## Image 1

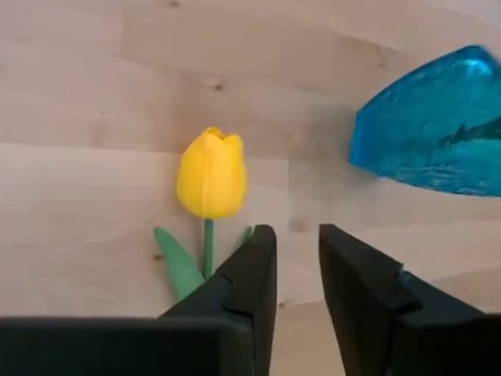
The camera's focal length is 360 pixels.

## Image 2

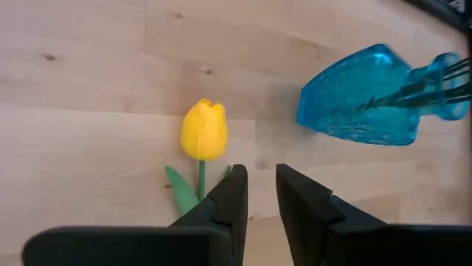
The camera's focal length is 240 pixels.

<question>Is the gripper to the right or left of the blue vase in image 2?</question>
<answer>Left.</answer>
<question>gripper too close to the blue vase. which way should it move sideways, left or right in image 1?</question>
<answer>Left.</answer>
